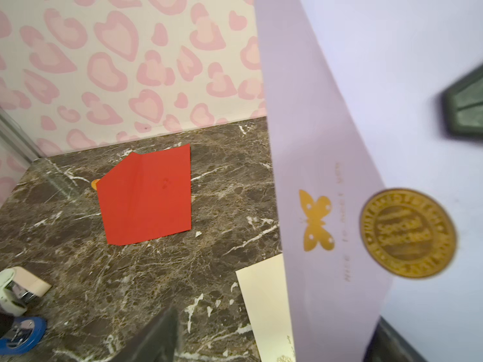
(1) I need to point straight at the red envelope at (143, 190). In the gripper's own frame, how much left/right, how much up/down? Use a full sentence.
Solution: To center the red envelope at (143, 190) on the tool axis, the gripper moves 22.5 cm left and 9.0 cm down.
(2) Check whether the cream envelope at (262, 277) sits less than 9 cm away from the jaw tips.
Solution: nope
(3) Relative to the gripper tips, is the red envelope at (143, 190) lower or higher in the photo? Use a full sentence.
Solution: In the photo, the red envelope at (143, 190) appears higher than the gripper tips.
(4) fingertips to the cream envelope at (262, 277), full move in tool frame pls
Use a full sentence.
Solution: The TCP reaches the cream envelope at (262, 277) after a tool-frame translation of 0.4 cm left, 14.2 cm down and 15.5 cm forward.
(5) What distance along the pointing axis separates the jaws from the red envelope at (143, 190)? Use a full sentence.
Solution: Moving straight along its axis, the tool tip reaches the level of the red envelope at (143, 190) after 30.1 cm.
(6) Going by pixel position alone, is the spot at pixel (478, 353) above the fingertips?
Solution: Nope.
